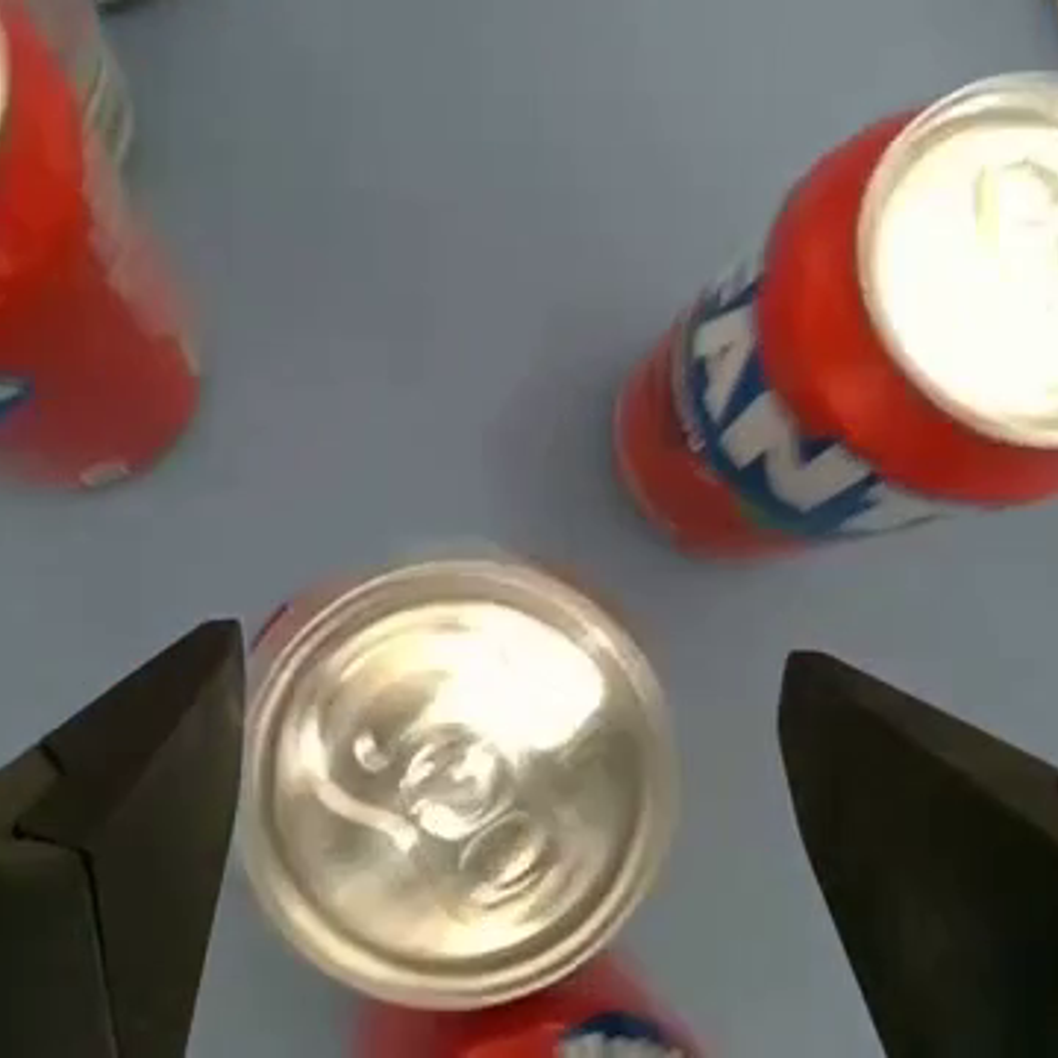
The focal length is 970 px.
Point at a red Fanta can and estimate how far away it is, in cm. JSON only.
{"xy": [909, 380], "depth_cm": 12.9}
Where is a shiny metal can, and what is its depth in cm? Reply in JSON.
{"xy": [456, 812], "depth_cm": 10.7}
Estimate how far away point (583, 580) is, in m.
0.236
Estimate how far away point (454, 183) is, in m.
0.249
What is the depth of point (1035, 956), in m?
0.075
